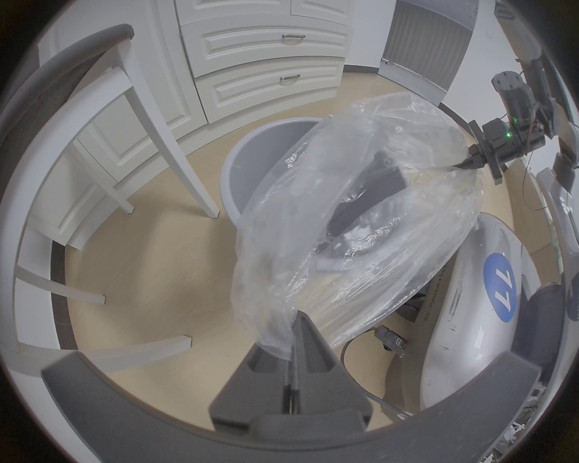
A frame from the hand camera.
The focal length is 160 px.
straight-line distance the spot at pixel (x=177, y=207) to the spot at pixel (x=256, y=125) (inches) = 18.6
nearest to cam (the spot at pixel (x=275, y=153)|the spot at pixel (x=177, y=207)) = spot at pixel (x=275, y=153)
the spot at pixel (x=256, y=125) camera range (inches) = 23.4
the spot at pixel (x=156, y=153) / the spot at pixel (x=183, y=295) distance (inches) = 19.7
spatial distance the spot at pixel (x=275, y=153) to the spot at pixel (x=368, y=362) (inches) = 17.9
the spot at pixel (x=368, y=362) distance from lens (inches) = 10.0
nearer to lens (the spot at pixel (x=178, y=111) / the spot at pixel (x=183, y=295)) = spot at pixel (x=183, y=295)
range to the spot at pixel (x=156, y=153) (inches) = 16.6
